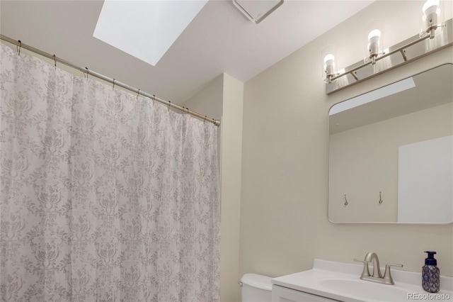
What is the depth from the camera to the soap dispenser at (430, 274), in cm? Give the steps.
Opposite edges: (430, 250), (430, 292)
Actual span across the view ≈ 19.8 cm
Span in pixels = 292 - 250 = 42 px
Focal length ≈ 270 px
Distance from the camera = focal length · actual span / span in pixels = 270 · 19.8 / 42 = 127.3 cm
